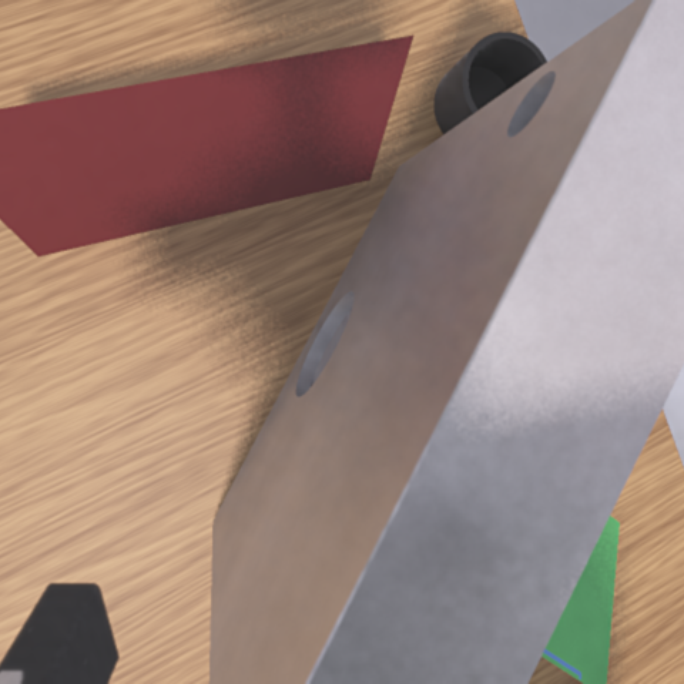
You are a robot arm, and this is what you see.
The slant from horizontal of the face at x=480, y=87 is 0 degrees.
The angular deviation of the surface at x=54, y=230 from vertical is 19 degrees.
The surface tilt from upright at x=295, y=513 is 0 degrees.
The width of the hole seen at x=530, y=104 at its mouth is 2 cm.
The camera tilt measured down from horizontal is 78 degrees.
